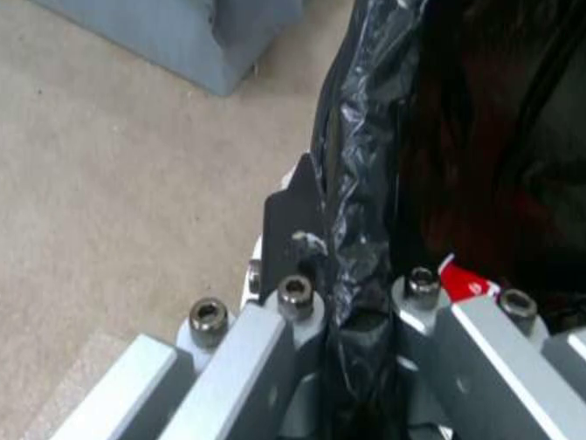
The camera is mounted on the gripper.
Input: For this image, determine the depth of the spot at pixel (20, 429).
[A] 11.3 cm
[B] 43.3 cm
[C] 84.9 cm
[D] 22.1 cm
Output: [B] 43.3 cm
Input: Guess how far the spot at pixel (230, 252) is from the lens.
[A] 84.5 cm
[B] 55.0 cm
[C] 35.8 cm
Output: [B] 55.0 cm
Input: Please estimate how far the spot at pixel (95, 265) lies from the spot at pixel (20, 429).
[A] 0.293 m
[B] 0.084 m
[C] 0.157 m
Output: [C] 0.157 m
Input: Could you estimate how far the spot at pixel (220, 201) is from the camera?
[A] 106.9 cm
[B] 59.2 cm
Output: [B] 59.2 cm
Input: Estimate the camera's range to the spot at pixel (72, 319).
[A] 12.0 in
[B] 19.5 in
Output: [B] 19.5 in
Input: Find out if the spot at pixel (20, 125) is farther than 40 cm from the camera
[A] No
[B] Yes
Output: [B] Yes
